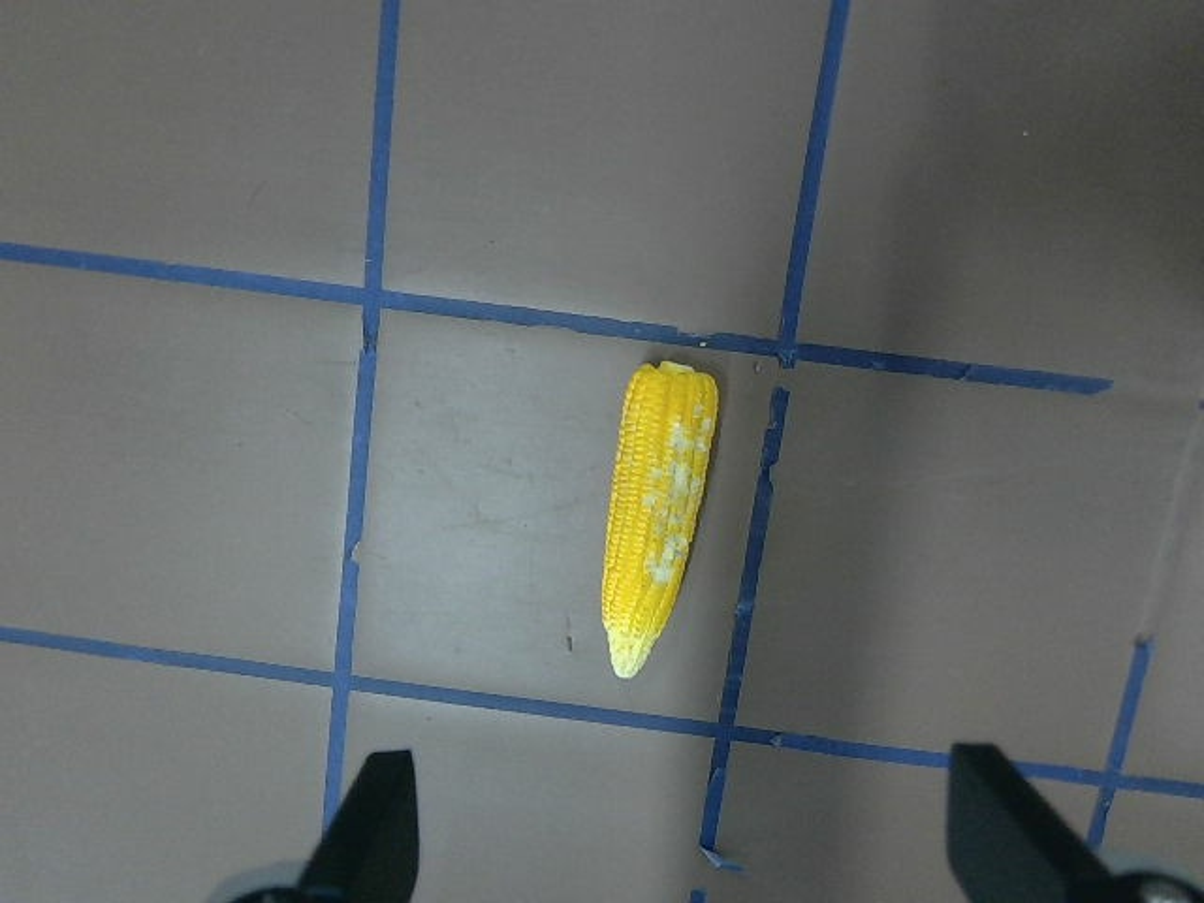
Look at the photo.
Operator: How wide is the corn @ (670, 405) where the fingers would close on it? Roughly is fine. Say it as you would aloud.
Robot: two inches
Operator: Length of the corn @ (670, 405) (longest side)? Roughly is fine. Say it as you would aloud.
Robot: seven inches
